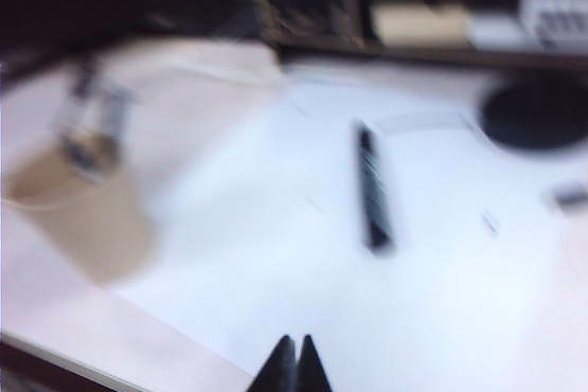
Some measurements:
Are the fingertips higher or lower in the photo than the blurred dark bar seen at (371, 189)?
lower
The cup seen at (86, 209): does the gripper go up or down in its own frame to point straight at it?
down
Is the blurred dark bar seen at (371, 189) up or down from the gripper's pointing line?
down
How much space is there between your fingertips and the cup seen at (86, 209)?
23.6cm
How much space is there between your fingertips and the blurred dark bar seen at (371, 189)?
26.3cm
